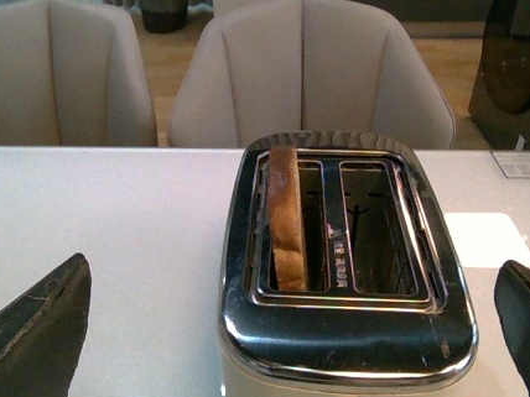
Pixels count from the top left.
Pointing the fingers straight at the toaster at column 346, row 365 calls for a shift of 1.6 inches right and 5.8 inches down.
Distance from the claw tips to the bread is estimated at 8.2 inches.
